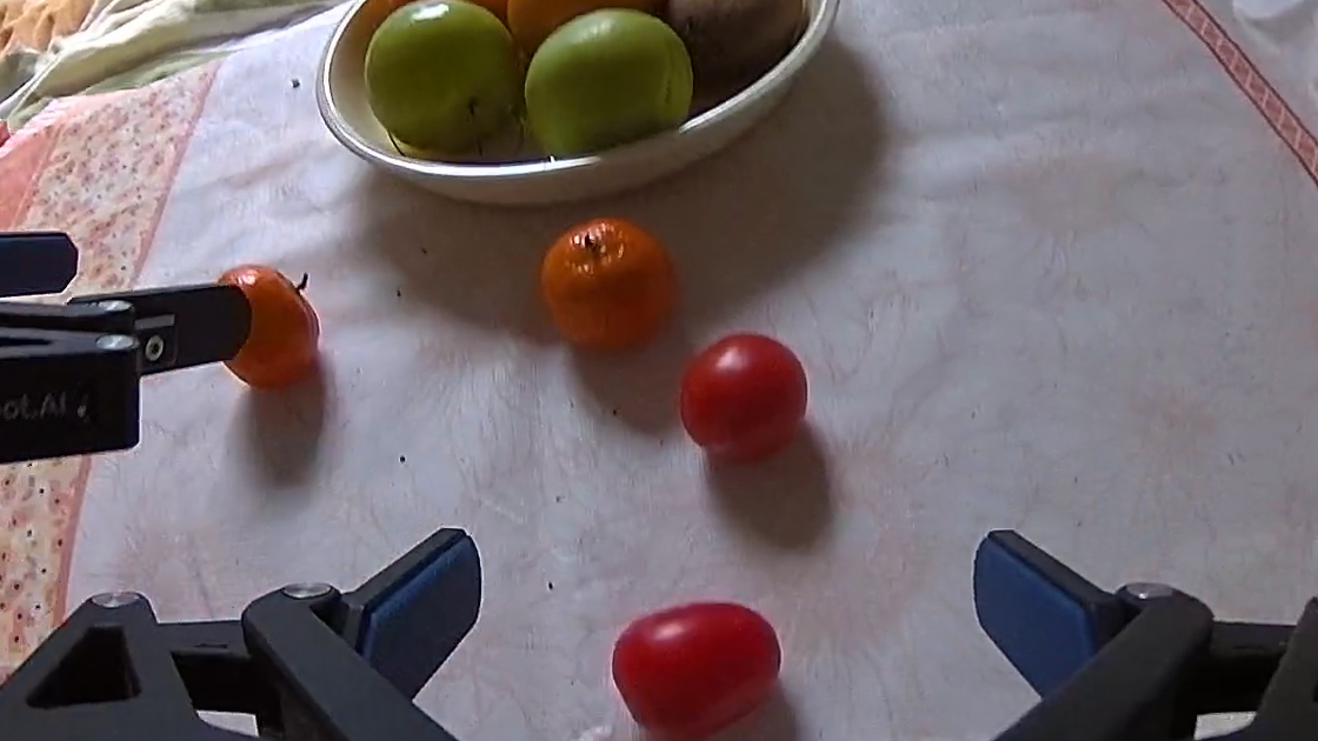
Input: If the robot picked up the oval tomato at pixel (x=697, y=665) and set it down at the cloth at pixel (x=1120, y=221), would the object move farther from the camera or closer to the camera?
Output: Farther.
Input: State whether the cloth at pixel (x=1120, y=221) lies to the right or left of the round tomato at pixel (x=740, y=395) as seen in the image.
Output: Right.
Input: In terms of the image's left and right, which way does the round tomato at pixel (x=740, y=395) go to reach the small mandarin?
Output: Left.
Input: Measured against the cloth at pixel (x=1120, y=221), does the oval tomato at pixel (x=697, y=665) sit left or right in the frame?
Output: Left.
